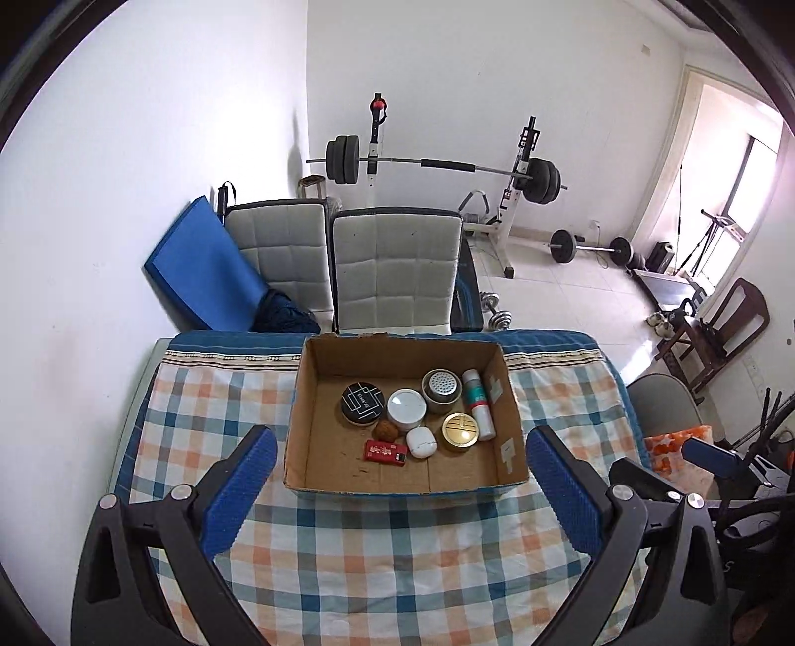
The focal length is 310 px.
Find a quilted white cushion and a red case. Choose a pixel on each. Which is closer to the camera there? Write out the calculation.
Quilted white cushion: at (396, 263), depth ≈ 90.5 cm
Red case: at (376, 451), depth ≈ 46.6 cm
Depths: 46.6 < 90.5
Closer to the camera: red case
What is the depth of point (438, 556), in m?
0.37
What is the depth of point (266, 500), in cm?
40.2
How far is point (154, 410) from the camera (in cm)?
45.8
